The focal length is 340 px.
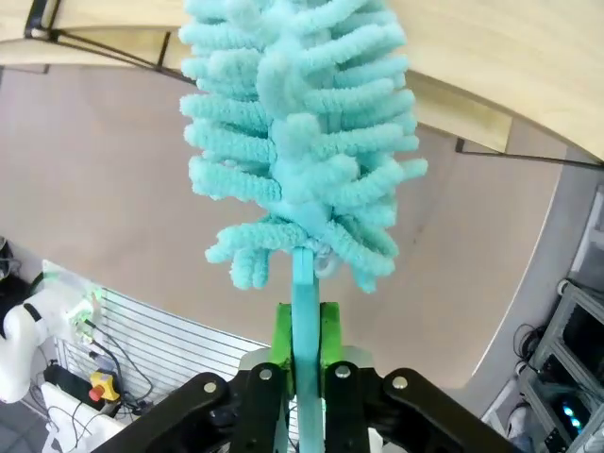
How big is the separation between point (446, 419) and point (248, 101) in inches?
4.66

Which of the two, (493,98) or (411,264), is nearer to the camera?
(493,98)

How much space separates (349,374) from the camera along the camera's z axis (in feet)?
0.327

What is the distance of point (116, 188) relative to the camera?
556mm

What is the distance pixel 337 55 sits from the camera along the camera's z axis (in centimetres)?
9.8

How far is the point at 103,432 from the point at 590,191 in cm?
221.1

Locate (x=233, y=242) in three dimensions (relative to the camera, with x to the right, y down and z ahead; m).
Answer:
(-0.024, 0.003, 0.118)

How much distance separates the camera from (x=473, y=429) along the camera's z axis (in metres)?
0.074

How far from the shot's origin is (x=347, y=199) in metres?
0.111

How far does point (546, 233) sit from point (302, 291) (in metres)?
1.626

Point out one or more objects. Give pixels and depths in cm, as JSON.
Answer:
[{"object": "red button", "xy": [97, 390], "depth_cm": 81.4}]

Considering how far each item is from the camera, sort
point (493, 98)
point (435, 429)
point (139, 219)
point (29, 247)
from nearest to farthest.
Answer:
point (435, 429)
point (493, 98)
point (139, 219)
point (29, 247)

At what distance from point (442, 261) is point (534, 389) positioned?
1.356 m

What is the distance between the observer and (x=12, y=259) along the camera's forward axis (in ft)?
5.724

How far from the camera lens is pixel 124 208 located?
0.564 metres

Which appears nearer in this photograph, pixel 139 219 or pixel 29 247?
pixel 139 219

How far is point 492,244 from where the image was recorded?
19.72 inches

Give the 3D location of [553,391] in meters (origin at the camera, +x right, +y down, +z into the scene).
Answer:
(1.185, 0.738, 1.162)
